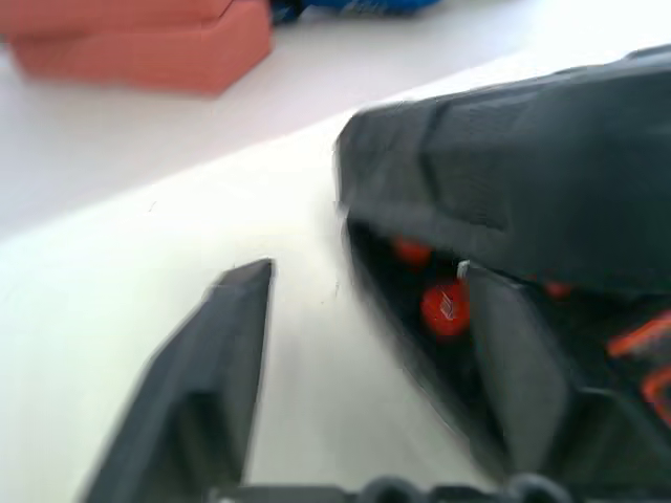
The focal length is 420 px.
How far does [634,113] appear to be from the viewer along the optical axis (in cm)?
6.7

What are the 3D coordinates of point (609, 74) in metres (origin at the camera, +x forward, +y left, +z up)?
(0.071, -0.047, 0.031)

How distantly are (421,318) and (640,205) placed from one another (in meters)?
0.08

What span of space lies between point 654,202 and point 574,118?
0.065 ft

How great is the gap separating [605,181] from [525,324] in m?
0.03

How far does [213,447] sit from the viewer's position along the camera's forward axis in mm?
73

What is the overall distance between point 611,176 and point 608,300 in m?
0.03

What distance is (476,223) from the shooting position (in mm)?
89

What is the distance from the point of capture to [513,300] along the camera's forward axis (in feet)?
0.26

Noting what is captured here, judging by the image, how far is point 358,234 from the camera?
6.30 inches

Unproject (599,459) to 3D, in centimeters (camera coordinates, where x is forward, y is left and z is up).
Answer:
(6.9, -4.4, -3.5)

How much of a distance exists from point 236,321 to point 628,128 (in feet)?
0.24

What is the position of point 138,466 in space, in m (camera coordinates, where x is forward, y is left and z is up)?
(0.055, 0.027, -0.029)

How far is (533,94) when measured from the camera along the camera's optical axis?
8.3 centimetres

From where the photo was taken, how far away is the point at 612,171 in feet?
0.23

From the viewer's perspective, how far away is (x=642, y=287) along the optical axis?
69 mm

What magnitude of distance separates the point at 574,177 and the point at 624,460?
4.8 cm

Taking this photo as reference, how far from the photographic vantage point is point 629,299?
3.48 inches
